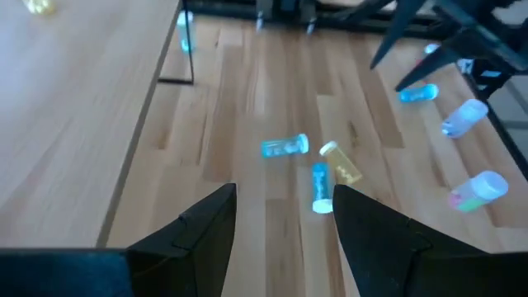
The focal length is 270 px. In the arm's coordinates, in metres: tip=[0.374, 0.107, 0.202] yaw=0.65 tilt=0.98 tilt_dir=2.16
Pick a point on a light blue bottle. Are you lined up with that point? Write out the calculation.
Light blue bottle: at (275, 148)
Where the gripper would land if lowered vertically: (257, 288)
Error right in the picture ≈ 0.021 m
Error up in the picture ≈ 0.173 m
Picture right, in the arm's axes = (cos(yaw), sin(yaw)) = (cos(0.65), sin(0.65)) = (0.796, 0.605)
Picture up, in the arm's axes = (-sin(yaw), cos(yaw)) = (-0.605, 0.796)
Move = error right × picture right + error up × picture up = 0.021 × (0.796, 0.605) + 0.173 × (-0.605, 0.796) = (-0.088, 0.150) m
Goal = tip + move = (0.374, 0.107) + (-0.088, 0.150) = (0.286, 0.257) m
Length of the move = √((-0.088)² + 0.150²) = 0.174 m
Lined up (within 0.02 m)? 0.174 ≥ 0.02, so no
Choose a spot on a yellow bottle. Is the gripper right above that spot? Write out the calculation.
Yellow bottle: at (349, 176)
Where the gripper would land if lowered vertically: (257, 288)
Error right in the picture ≈ 0.121 m
Error up in the picture ≈ 0.138 m
Picture right, in the arm's axes = (cos(yaw), sin(yaw)) = (cos(0.65), sin(0.65)) = (0.796, 0.605)
Picture up, in the arm's axes = (-sin(yaw), cos(yaw)) = (-0.605, 0.796)
Move = error right × picture right + error up × picture up = 0.121 × (0.796, 0.605) + 0.138 × (-0.605, 0.796) = (0.013, 0.183) m
Goal = tip + move = (0.374, 0.107) + (0.013, 0.183) = (0.387, 0.290) m
Length of the move = √(0.013² + 0.183²) = 0.183 m
Lined up (within 0.02 m)? 0.183 ≥ 0.02, so no
